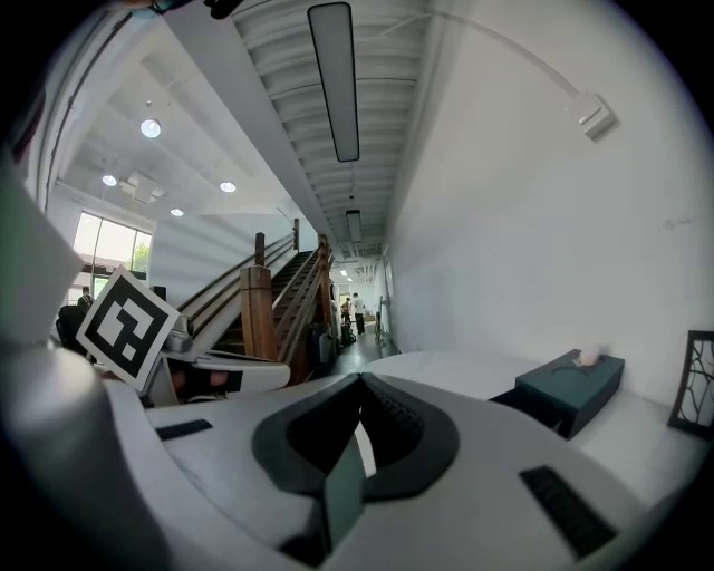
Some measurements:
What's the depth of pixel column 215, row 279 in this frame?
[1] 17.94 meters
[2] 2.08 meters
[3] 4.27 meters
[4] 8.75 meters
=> [2] 2.08 meters
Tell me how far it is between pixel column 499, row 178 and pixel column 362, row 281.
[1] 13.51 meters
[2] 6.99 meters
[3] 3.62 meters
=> [3] 3.62 meters
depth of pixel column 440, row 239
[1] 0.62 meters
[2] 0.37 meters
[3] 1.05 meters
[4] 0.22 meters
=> [3] 1.05 meters
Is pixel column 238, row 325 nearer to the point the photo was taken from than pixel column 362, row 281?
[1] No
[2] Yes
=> [2] Yes
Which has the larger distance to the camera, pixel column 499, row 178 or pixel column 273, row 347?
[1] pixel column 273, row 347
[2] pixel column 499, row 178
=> [1] pixel column 273, row 347
